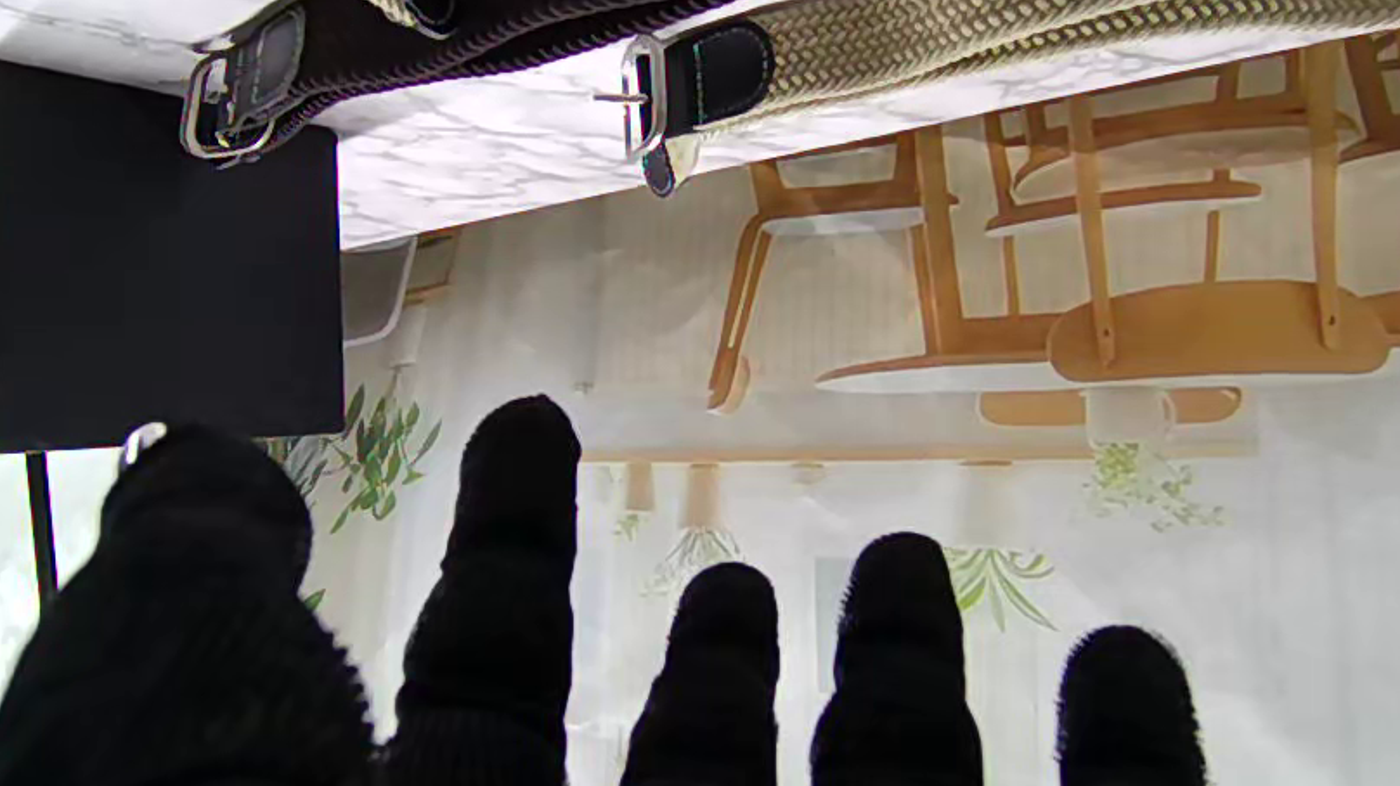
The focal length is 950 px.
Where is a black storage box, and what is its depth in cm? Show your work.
Location: (120, 272)
Endpoints: (115, 83), (124, 433)
Span in pixels = sqrt((124 - 115)**2 + (433 - 83)**2) = 350 px
Physical span ~ 13.9 cm
Distance from the camera = focal length * physical span / span in pixels = 950 * 13.9 / 350 = 37.7 cm
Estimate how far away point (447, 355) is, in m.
0.897
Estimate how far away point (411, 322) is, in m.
0.939
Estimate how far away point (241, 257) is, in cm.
41.4
